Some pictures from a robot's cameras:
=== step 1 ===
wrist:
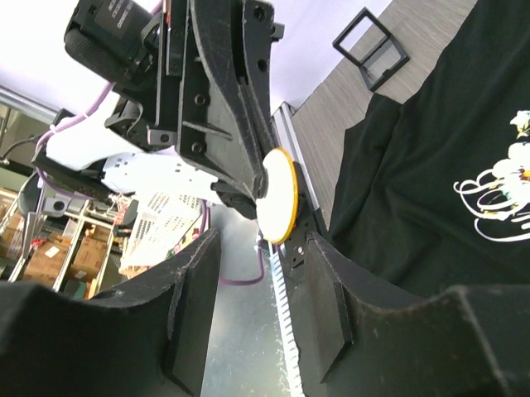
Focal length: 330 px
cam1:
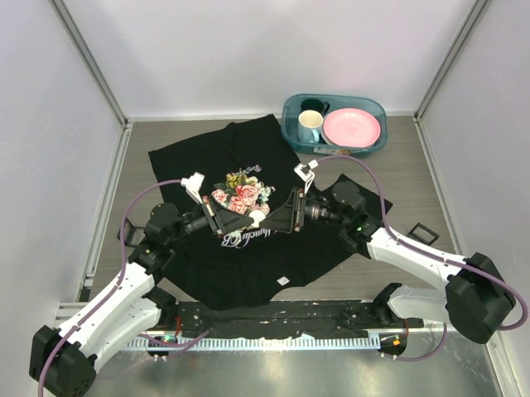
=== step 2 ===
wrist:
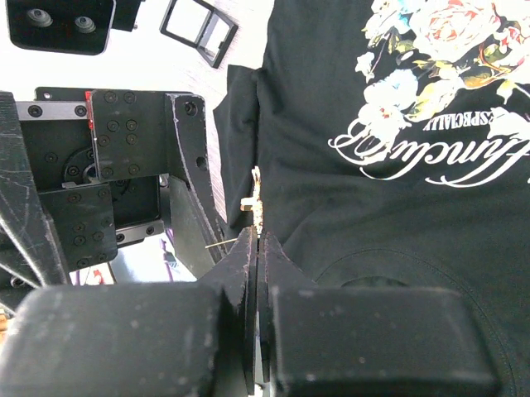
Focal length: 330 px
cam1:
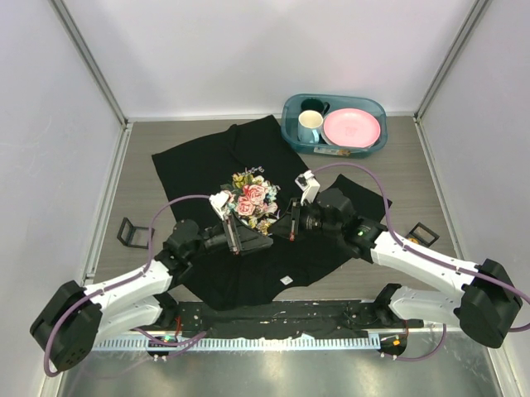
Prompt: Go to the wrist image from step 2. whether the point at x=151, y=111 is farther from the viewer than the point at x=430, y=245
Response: No

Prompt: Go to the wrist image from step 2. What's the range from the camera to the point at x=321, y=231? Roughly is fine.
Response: 319 millimetres

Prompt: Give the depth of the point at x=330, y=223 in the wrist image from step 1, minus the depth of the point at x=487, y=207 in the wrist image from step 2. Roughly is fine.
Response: 236 millimetres

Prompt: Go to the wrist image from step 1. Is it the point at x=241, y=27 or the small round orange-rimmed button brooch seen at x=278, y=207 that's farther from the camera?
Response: The point at x=241, y=27

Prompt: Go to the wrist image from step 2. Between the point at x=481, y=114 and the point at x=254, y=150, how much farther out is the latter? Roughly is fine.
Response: 170 millimetres

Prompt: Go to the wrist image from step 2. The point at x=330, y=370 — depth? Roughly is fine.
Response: 31 millimetres

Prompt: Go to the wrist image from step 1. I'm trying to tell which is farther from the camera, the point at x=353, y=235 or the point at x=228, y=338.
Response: The point at x=228, y=338

